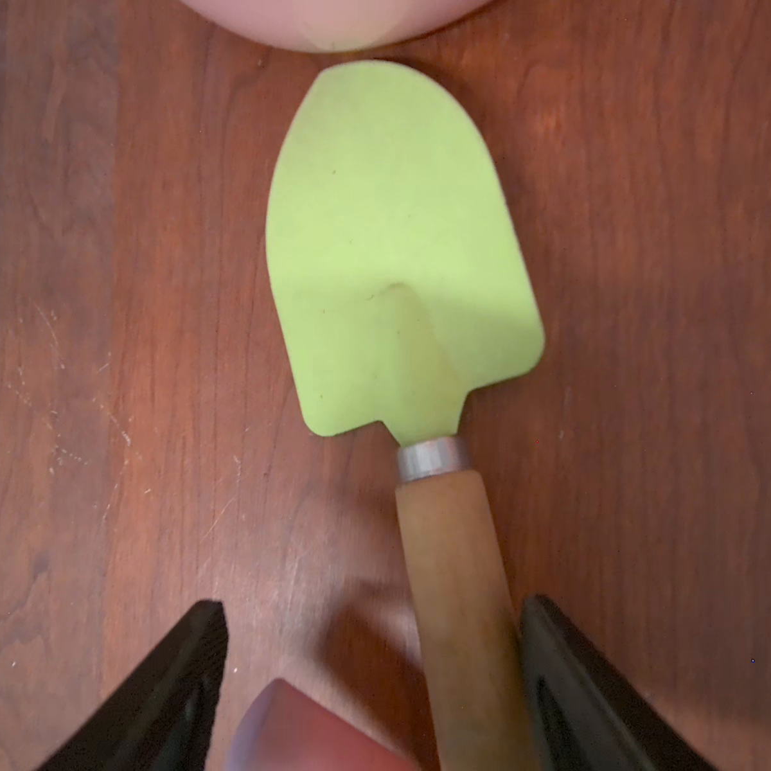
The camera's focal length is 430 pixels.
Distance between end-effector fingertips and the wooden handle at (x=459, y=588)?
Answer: 0.020 metres
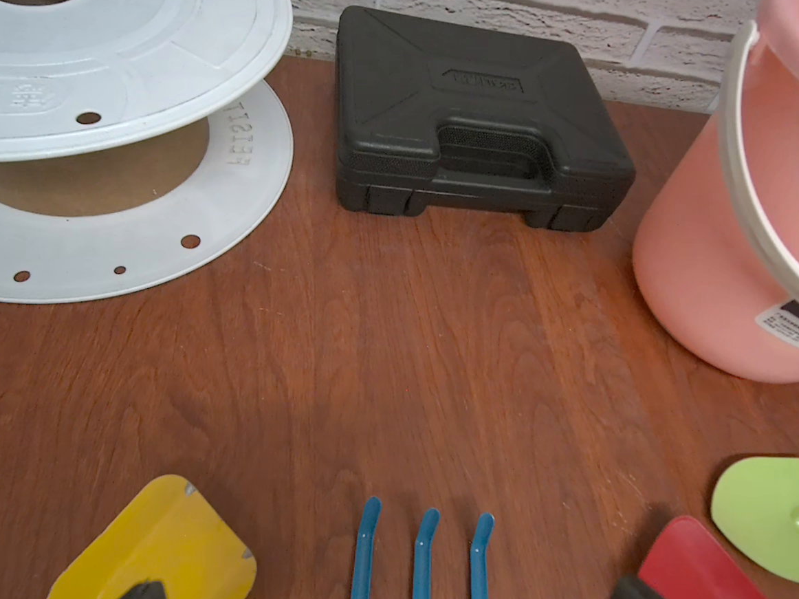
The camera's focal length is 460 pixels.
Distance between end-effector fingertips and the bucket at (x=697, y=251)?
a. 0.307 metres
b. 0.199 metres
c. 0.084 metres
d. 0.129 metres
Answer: a
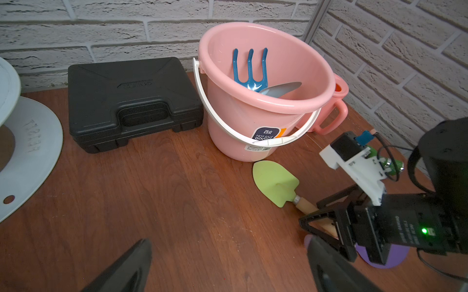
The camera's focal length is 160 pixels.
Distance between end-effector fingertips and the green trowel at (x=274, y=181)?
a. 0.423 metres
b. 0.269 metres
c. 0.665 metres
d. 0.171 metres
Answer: b
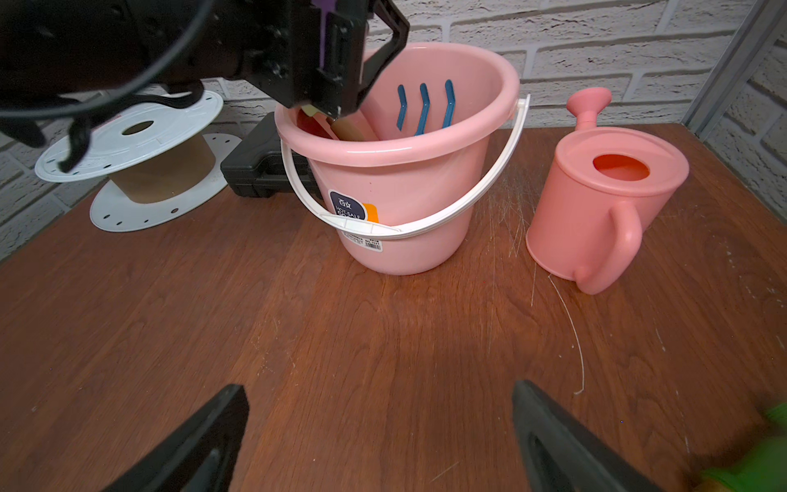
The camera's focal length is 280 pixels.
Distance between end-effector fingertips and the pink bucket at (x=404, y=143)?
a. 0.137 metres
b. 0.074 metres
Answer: a
